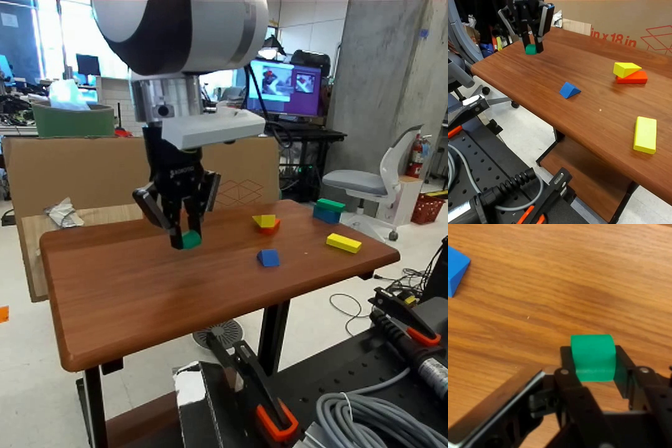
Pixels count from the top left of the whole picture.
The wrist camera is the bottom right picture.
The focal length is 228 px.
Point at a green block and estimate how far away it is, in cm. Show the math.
Pixel: (593, 358)
Endpoints: (593, 335), (593, 382)
Size in the image = 382 - 335 = 47 px
Actual size ≈ 3.3 cm
Depth = focal length * actual size / size in the image = 228 * 3.3 / 47 = 16.0 cm
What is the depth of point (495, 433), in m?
0.08
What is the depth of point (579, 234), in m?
0.20
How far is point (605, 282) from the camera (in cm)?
20.4
